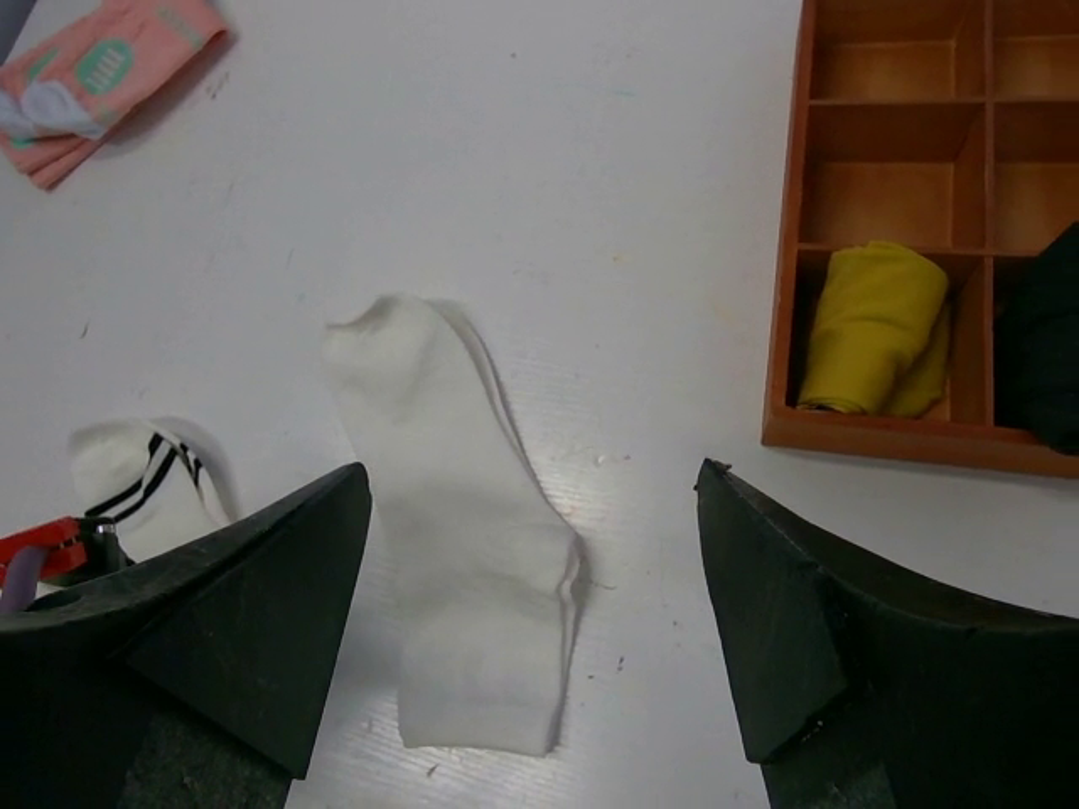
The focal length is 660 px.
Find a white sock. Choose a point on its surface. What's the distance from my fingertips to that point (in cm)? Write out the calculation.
Where the fingertips would meet: at (529, 483), depth ≈ 14.9 cm
White sock: at (484, 555), depth ≈ 35.3 cm
Forward = object depth − fingertip depth = 35.3 − 14.9 = 20.4 cm
Right of the fingertips ≈ -3.1 cm
Down from the fingertips ≈ 6.4 cm
Distance = √(forward² + right² + down²) = √(20.4² + (-3.1)² + 6.4²) = 21.6 cm
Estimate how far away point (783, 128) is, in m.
0.394
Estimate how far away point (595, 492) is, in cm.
35.1
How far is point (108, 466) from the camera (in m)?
0.413
